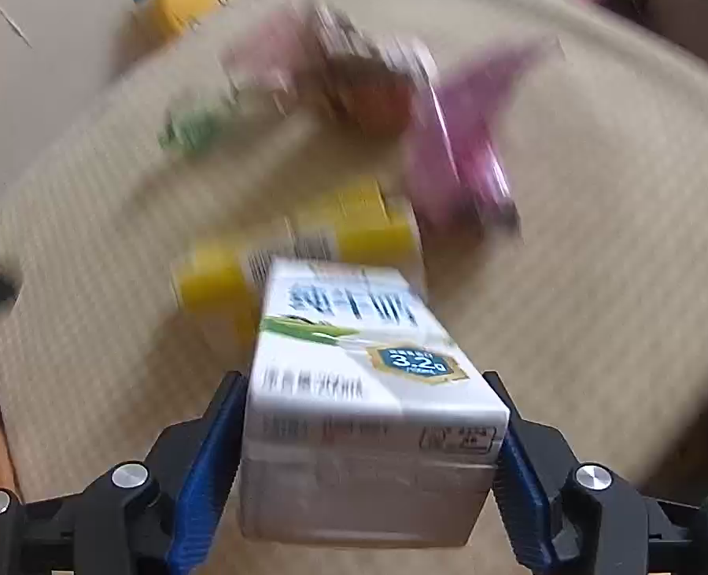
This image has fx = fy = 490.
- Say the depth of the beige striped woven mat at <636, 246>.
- About 0.211 metres
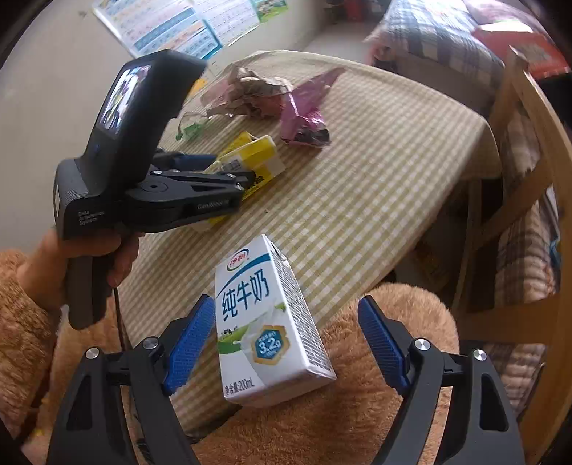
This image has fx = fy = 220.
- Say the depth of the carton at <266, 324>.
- About 0.113 metres
